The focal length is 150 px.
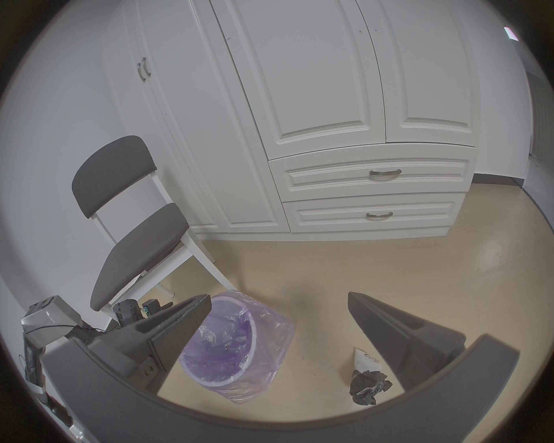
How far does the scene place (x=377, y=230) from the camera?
590 millimetres

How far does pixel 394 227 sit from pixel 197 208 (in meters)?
1.02

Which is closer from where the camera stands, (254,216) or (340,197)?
(340,197)

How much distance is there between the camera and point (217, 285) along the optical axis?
70.1 cm

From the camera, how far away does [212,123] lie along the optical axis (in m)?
0.47

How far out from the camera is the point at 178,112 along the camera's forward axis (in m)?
0.45

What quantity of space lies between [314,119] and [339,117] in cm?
7.5

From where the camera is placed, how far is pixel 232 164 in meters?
0.57

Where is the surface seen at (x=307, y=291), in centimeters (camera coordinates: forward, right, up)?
(56.1, 12.2, -27.9)

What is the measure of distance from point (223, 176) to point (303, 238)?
0.48 metres

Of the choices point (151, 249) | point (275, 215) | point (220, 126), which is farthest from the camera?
point (275, 215)

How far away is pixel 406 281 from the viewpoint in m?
0.44

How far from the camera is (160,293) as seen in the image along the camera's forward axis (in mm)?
742

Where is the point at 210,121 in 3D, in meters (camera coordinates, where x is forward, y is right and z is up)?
(0.462, -0.247, 0.370)

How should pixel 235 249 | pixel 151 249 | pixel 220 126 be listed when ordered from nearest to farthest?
pixel 151 249 < pixel 220 126 < pixel 235 249

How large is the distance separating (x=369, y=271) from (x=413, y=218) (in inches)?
11.43

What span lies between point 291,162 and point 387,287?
584 millimetres

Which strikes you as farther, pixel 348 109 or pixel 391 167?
pixel 391 167

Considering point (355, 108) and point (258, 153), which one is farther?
point (258, 153)

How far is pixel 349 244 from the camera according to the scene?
2.201 feet

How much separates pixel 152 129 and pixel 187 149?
254mm

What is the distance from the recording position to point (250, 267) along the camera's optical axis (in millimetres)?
742

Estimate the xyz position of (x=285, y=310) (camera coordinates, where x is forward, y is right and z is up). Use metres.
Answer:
(0.523, 0.035, -0.342)
